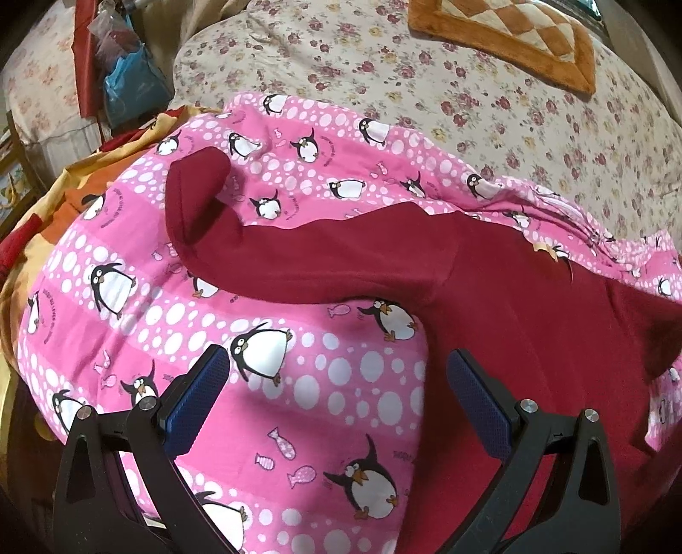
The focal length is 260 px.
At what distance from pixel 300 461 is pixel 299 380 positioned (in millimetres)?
61

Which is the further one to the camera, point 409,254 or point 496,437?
point 409,254

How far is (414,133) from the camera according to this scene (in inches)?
13.87

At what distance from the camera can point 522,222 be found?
0.354 metres

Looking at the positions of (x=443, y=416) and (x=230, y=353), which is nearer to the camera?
(x=443, y=416)

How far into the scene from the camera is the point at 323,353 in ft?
0.641

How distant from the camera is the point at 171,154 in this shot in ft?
0.916

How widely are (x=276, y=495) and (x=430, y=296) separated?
19.8cm

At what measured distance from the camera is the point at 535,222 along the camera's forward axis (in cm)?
34.9

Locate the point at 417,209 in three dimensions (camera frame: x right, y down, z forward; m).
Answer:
(0.093, -0.082, 0.289)

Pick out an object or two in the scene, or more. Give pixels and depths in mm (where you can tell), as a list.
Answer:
- orange-yellow cover [56,205]
- orange checked cushion [511,38]
- blue bag [132,85]
- floral sheet [426,85]: 348 mm
- pink penguin-print blanket [273,383]: 176 mm

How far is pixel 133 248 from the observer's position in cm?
21.4

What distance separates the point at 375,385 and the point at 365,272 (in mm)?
94

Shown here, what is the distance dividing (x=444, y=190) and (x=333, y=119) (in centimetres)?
21.7

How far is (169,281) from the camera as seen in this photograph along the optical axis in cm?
24.1

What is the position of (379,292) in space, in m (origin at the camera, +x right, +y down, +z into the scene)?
(0.035, 0.011, 0.223)

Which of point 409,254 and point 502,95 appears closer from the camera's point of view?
point 409,254

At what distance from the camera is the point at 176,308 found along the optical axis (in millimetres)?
226
